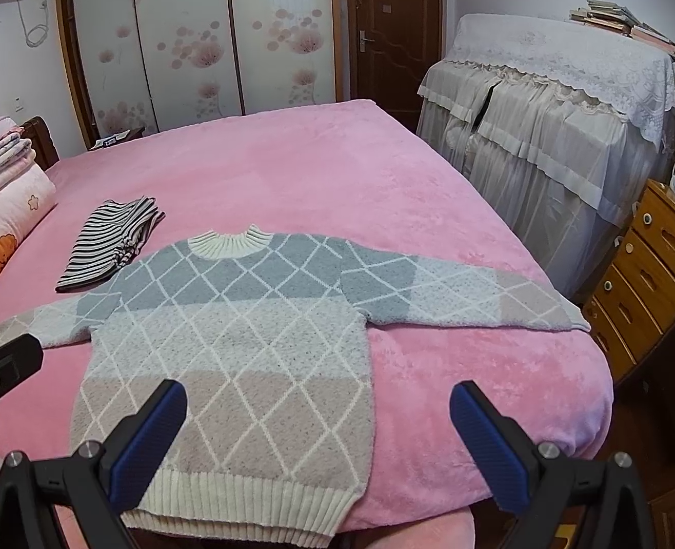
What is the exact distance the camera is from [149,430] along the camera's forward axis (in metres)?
0.077

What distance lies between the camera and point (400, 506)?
288 millimetres

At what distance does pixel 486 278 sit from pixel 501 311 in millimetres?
79

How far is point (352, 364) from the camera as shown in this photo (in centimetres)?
39.7

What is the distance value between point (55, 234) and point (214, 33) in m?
1.786

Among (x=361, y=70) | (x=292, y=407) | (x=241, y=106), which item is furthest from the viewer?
(x=361, y=70)

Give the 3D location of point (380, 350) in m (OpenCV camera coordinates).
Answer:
(0.061, 0.105, 0.424)

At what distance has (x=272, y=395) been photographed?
36.0 centimetres

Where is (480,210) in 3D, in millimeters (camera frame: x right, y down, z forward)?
(340, -154, 681)

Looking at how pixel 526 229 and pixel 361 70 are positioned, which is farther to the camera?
pixel 361 70

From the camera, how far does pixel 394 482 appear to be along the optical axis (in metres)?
0.300

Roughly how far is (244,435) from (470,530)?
0.319m

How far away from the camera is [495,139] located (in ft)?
3.871

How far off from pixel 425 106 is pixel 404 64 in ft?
3.381

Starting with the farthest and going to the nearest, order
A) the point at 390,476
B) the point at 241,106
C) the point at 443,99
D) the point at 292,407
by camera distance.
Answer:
1. the point at 241,106
2. the point at 443,99
3. the point at 292,407
4. the point at 390,476

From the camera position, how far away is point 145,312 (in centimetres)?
46.0

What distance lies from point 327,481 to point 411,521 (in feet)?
0.396

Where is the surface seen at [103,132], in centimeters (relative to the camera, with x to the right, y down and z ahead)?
(-189.6, -121.6, 186.5)

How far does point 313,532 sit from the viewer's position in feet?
0.902

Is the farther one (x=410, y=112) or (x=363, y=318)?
(x=410, y=112)

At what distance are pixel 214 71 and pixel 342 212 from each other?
1.949 metres

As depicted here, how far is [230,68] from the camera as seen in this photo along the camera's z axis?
5.913ft
